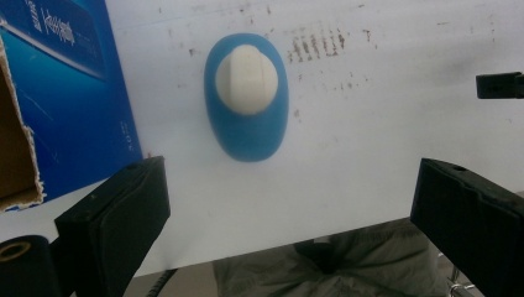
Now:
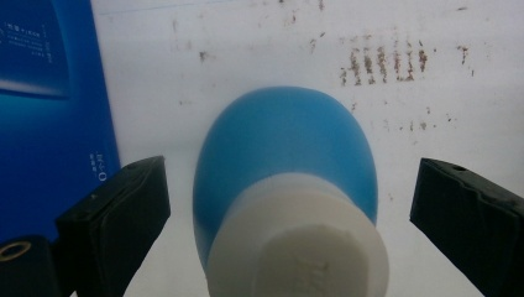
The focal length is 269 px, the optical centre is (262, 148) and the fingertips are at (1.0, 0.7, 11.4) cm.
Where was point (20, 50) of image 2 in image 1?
[81, 48]
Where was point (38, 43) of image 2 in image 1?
[89, 45]
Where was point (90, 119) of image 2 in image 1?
[117, 99]
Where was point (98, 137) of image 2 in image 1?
[123, 112]
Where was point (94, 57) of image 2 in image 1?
[116, 58]
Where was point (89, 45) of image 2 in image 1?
[112, 50]
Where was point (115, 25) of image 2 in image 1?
[128, 36]
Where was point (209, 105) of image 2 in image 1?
[199, 86]
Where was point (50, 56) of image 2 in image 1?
[95, 53]
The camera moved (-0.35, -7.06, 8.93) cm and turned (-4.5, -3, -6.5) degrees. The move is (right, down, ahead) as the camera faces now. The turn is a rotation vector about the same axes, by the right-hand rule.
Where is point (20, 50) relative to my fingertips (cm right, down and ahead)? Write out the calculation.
In image 1: (81, 48)
Lens distortion: small
Without the rotation = (81, 48) rotated by (4.5, 3, 6.5) degrees = (108, 8)
Shift in x = 108 - 20 = 88 px
Pixels from centre = 108 - 262 = -154 px
Depth = (focal length × move right - pixels from centre × move ahead) / shift = (269 × (-0.35) - (-154) × 8.93) / 88 = (-94.15 - (-1375.22)) / 88 = 1281.07 / 88 = 14.6 cm
Right of the camera = (x - centre x) × depth / focal length = (20 - 262) × 14.6 / 269 = -13.1 cm
Down from the camera = (y - centre y) × depth / focal length = (50 - 148) × 14.6 / 269 = -5.3 cm
From the fingertips = (right, down, depth) - fingertips = (-13.1, -5.3, 14.6) - (1.0, 0.7, 11.4) = (-14.1, -6.0, 3.2) cm
Between the fingers? no
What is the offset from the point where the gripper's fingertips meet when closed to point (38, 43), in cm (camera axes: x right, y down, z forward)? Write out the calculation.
In image 1: (89, 45)
Lens distortion: small
Without the rotation = (89, 45) rotated by (4.5, 3, 6.5) degrees = (116, 5)
Shift in x = 116 - 38 = 78 px
Pixels from centre = 116 - 262 = -146 px
Depth = (focal length × move right - pixels from centre × move ahead) / shift = (269 × (-0.35) - (-146) × 8.93) / 78 = (-94.15 - (-1303.78)) / 78 = 1209.63 / 78 = 15.5 cm
Right of the camera = (x - centre x) × depth / focal length = (38 - 262) × 15.5 / 269 = -12.9 cm
Down from the camera = (y - centre y) × depth / focal length = (43 - 148) × 15.5 / 269 = -6.1 cm
From the fingertips = (right, down, depth) - fingertips = (-12.9, -6.1, 15.5) - (1.0, 0.7, 11.4) = (-13.9, -6.8, 4.1) cm
Between the fingers? no
